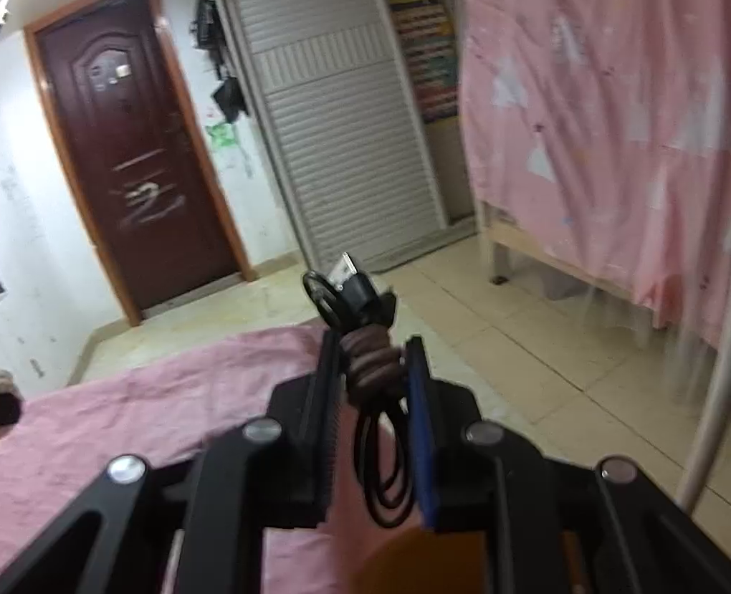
Estimate how far from the lens the spot at pixel <702, 175> is.
[A] 0.7 metres [B] 0.5 metres
[A]
Is the separation between the spot at pixel <140, 311> and the camera under 2 metres?
[A] No [B] Yes
[A]
Q: distance between the spot at pixel <155, 67> and the spot at pixel <283, 263>?
[A] 1.5 metres [B] 5.1 metres [C] 2.7 metres
[A]
Would the spot at pixel <668, 540> be farther from the viewpoint than the spot at pixel <155, 67>?
[A] Yes [B] No
[B]
The spot at pixel <668, 540> and the spot at pixel <634, 309>: distance?
[A] 1.2 metres [B] 2.7 metres [C] 0.8 metres [D] 1.8 metres
[A]
Guess how far the spot at pixel <283, 263> is from the lens.
[A] 4.6 metres [B] 2.8 metres
[B]
